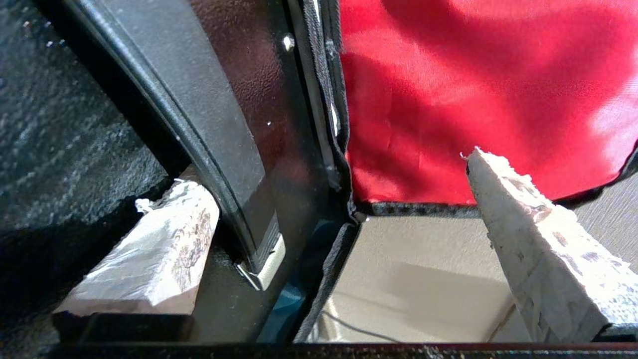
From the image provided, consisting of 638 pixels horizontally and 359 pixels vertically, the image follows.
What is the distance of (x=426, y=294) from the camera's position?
0.459 metres

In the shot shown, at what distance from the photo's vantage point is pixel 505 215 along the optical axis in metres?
0.092

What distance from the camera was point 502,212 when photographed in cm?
9.3
